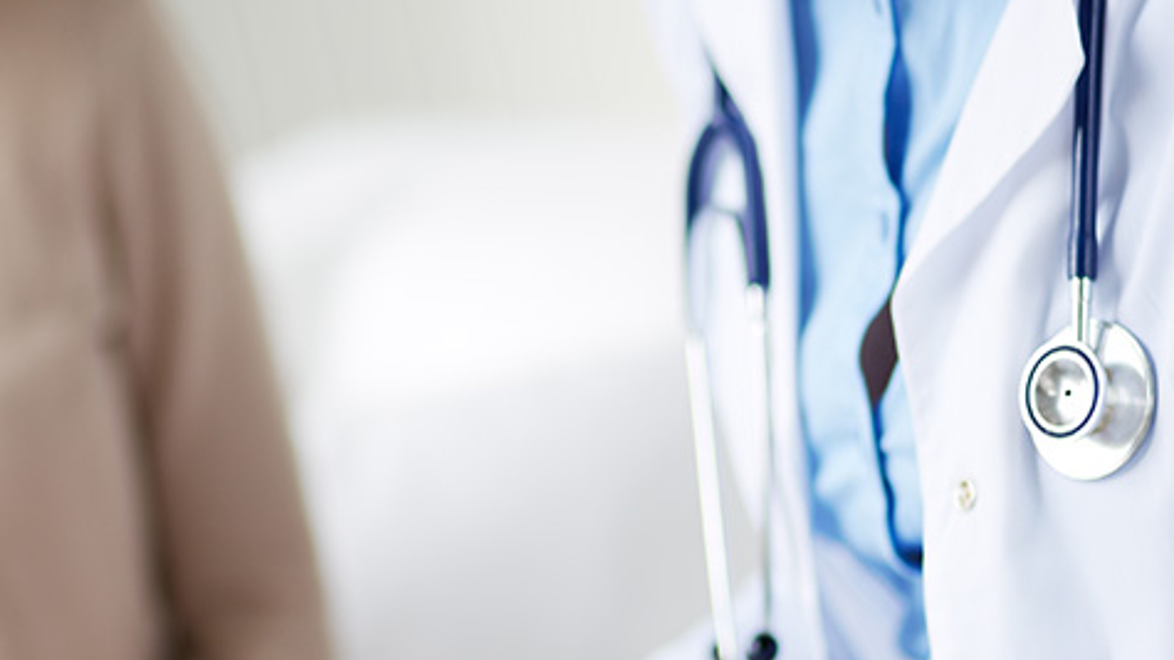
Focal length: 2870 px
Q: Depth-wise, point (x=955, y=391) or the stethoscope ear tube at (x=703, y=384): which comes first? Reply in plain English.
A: Point (x=955, y=391) is the nearer one.
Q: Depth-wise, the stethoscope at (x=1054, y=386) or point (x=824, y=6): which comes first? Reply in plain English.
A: The stethoscope at (x=1054, y=386) is the nearer one.
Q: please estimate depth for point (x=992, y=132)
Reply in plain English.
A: Roughly 836mm.
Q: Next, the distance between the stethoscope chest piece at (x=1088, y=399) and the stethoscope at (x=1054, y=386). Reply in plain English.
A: roughly 18mm
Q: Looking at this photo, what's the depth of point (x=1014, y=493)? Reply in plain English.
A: Looks like 833mm.
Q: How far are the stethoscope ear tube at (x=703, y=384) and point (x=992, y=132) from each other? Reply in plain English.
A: Around 192mm, point to point.
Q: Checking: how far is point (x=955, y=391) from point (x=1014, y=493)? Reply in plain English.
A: About 38mm, straight-line.
